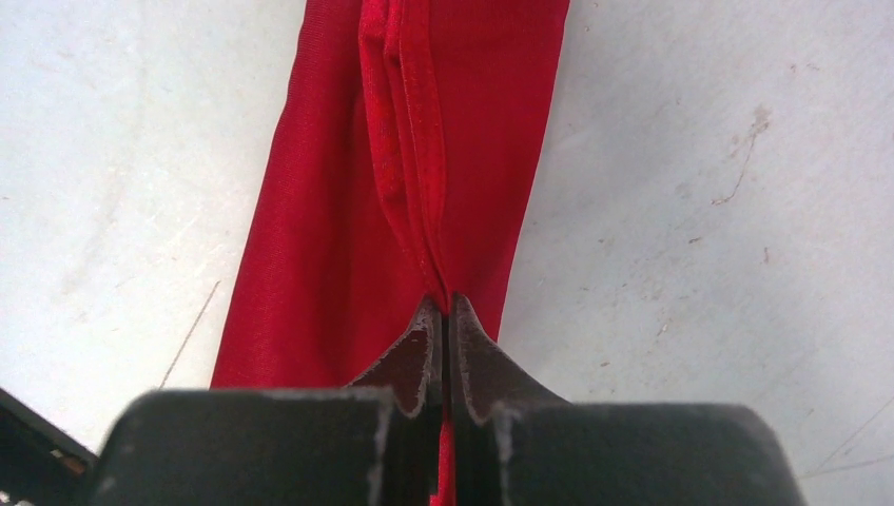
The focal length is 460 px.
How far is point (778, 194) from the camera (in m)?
0.189
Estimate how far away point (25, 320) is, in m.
0.143
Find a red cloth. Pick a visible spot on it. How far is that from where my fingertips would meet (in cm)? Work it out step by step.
Where the fingertips would meet: at (445, 305), depth ≈ 14.9 cm
Red cloth: at (408, 139), depth ≈ 12.9 cm
Forward = object depth − fingertip depth = 12.9 − 14.9 = -2.0 cm
Right of the fingertips ≈ -1.0 cm
Down from the fingertips ≈ -4.9 cm
Total distance = √(forward² + right² + down²) = √((-2.0)² + (-1.0)² + (-4.9)²) = 5.4 cm
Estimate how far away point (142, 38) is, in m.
0.133
